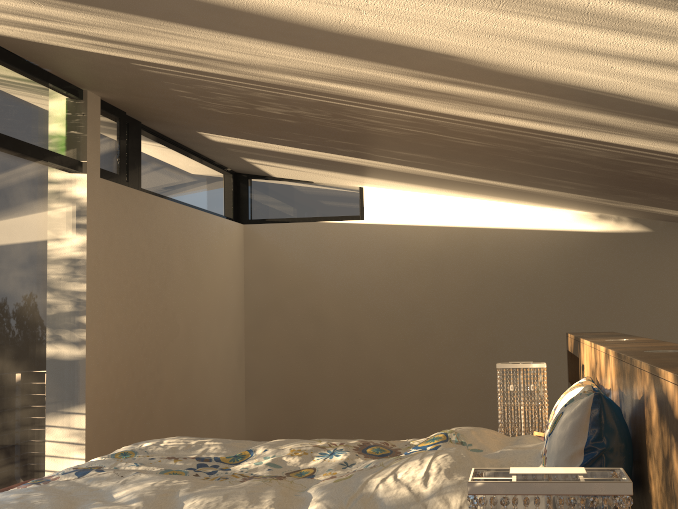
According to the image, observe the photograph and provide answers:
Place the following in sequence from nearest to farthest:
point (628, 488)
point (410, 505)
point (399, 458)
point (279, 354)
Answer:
1. point (628, 488)
2. point (410, 505)
3. point (399, 458)
4. point (279, 354)

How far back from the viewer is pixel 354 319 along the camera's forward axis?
25.9ft

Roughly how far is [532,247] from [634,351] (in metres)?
4.89

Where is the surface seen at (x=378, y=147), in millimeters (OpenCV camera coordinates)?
(262, -705, 5810)

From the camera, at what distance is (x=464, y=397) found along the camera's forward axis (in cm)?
767

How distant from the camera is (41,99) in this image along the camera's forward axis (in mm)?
4859

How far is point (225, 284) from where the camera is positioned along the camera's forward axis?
7.63m

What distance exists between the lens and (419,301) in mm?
7800

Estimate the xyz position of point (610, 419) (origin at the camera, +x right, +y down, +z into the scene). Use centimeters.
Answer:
(69, 42, 221)

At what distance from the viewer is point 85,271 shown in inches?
206

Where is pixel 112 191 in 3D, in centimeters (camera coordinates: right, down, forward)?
(-140, -39, 558)

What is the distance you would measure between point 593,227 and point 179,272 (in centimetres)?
352

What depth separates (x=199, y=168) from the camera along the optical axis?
24.2 feet

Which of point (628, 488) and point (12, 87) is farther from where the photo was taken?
point (12, 87)

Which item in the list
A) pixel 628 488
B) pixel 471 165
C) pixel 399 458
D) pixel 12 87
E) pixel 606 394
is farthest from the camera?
pixel 471 165

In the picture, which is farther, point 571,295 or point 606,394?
point 571,295

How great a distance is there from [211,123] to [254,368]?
2.93 metres

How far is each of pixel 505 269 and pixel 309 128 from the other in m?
2.88

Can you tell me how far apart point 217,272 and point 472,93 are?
3.90 metres

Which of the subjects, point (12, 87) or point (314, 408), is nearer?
point (12, 87)

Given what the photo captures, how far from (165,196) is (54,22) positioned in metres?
2.83

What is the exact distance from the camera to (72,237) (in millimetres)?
5145

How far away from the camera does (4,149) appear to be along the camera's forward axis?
177 inches
